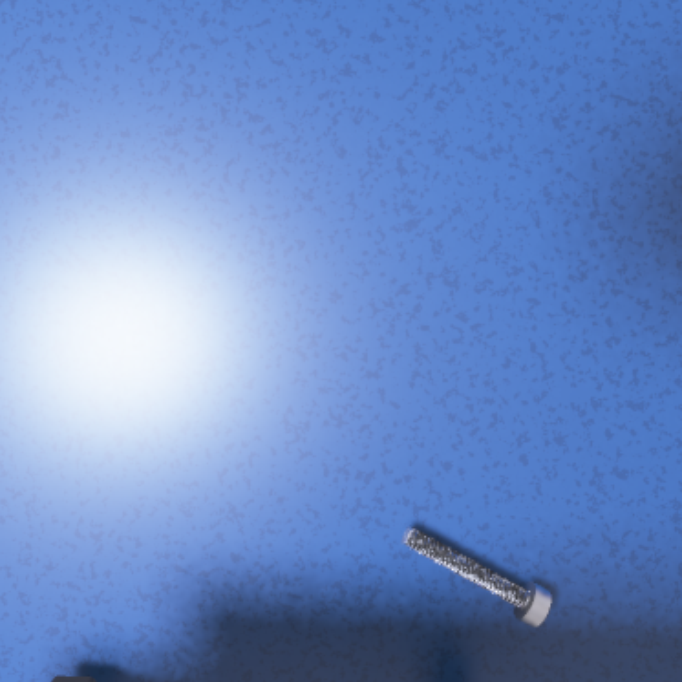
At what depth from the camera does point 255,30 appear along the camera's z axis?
0.445ft

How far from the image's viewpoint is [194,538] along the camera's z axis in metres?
0.14

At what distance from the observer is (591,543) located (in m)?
0.14

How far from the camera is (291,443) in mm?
141

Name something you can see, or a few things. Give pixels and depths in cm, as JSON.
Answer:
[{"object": "bolt", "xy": [501, 587], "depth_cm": 13.7}]

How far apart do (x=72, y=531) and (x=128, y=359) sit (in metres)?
0.04

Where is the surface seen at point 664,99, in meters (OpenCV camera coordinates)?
(0.062, -0.046, 0.137)

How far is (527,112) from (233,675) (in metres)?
0.13

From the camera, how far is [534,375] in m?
0.14

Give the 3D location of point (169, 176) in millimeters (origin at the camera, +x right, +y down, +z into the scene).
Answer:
(-34, -32, 137)

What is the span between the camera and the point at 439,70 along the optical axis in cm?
13.6

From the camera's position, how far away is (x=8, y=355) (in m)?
0.14

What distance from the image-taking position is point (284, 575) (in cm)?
14.3
